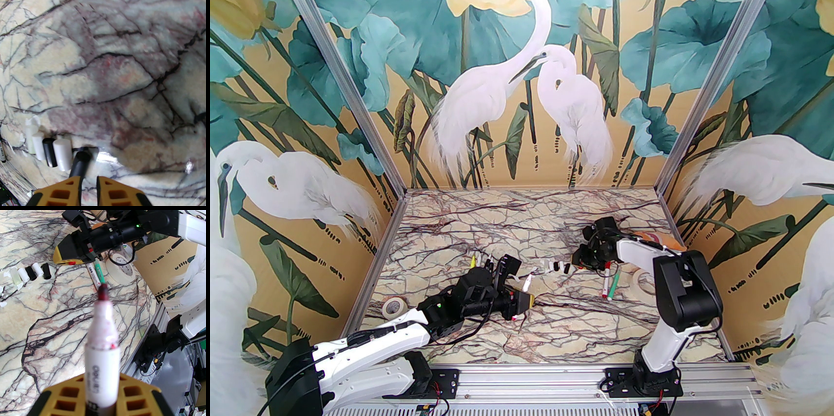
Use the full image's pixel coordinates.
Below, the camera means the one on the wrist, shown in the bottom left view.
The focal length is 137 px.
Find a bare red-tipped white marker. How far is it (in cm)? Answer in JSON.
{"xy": [101, 358], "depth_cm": 4.8}
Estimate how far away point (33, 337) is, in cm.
21.8
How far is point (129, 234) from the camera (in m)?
0.23
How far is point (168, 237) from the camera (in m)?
0.49
